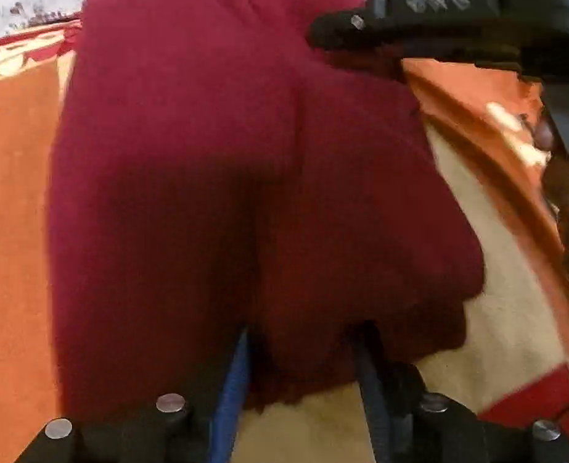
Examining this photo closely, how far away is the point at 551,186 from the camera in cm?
11.5

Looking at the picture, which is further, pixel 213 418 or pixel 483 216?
pixel 483 216

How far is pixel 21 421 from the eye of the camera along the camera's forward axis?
127 mm

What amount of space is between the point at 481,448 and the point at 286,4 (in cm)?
20.4

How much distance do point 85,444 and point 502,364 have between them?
20.3 centimetres

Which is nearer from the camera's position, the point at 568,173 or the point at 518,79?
the point at 568,173

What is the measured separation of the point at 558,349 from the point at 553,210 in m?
0.105

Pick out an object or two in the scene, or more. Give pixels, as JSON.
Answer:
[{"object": "maroon garment", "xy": [205, 166]}]

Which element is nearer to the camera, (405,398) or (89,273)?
(405,398)

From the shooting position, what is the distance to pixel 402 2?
101 millimetres

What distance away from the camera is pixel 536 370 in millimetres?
180

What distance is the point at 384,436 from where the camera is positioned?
7.2cm

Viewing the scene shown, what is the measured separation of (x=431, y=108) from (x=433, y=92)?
2.8 centimetres

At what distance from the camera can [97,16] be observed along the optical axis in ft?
0.521

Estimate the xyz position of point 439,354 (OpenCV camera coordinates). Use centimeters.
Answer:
(7.9, 6.3, 17.5)

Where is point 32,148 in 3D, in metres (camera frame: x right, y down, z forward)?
(-0.164, -0.053, 0.203)

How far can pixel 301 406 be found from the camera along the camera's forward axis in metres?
0.155

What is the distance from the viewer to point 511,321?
19.1cm
